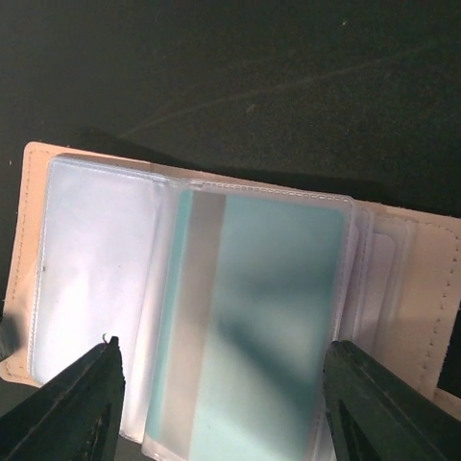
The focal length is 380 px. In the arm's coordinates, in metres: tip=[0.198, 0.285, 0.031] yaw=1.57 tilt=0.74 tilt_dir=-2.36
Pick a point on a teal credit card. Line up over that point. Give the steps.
Teal credit card: pixel (248, 316)
Going straight down, the gripper lands at: (243, 353)
Offset right in the picture: about 0.002 m
Offset up in the picture: about 0.011 m
Picture right, in the arm's axes = (cos(yaw), sin(yaw)) = (cos(1.57), sin(1.57)) = (0.001, 1.000)
Picture up, in the arm's axes = (-sin(yaw), cos(yaw)) = (-1.000, 0.001)
Move = offset right * picture right + offset up * picture up = 0.002 * (0.001, 1.000) + 0.011 * (-1.000, 0.001) = (-0.011, 0.002) m
Target = tip + move = (0.198, 0.285) + (-0.011, 0.002) = (0.187, 0.287) m
Distance to move = sqrt((-0.011)^2 + 0.002^2) = 0.011 m
Lined up before the move (within 0.02 m)? 0.011 < 0.02, so yes
